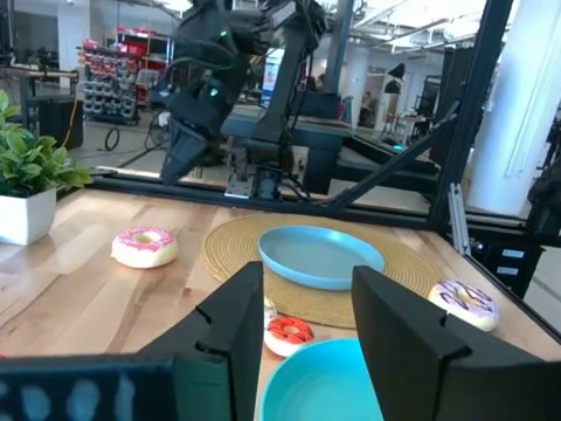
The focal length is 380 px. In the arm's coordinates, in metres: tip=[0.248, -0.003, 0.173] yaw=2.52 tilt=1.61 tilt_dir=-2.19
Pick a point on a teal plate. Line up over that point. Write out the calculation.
Teal plate: at (318, 390)
Where the gripper would land: below the image
Error right in the image ≈ 0.044 m
Error up in the image ≈ 0.146 m
Image right, in the arm's axes = (cos(yaw), sin(yaw)) = (cos(2.52), sin(2.52)) = (-0.813, 0.582)
Image up, in the arm's axes = (-sin(yaw), cos(yaw)) = (-0.582, -0.813)
Move = error right · image right + error up · image up = 0.044 · (-0.813, 0.582) + 0.146 · (-0.582, -0.813) = (-0.121, -0.093) m
Target = tip + move = (0.248, -0.003) + (-0.121, -0.093) = (0.127, -0.096) m
Length of the move = √((-0.121)² + (-0.093)²) = 0.153 m
Lined up already (within 0.02 m)? 0.153 ≥ 0.02, so no
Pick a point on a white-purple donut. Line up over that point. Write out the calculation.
White-purple donut: at (461, 298)
Where the gripper would land: below the image
Error right in the image ≈ 0.219 m
Error up in the image ≈ 0.283 m
Image right, in the arm's axes = (cos(yaw), sin(yaw)) = (cos(2.52), sin(2.52)) = (-0.813, 0.582)
Image up, in the arm's axes = (-sin(yaw), cos(yaw)) = (-0.582, -0.813)
Move = error right · image right + error up · image up = 0.219 · (-0.813, 0.582) + 0.283 · (-0.582, -0.813) = (-0.343, -0.103) m
Target = tip + move = (0.248, -0.003) + (-0.343, -0.103) = (-0.095, -0.106) m
Length of the move = √((-0.343)² + (-0.103)²) = 0.358 m
Lined up already (within 0.02 m)? 0.358 ≥ 0.02, so no
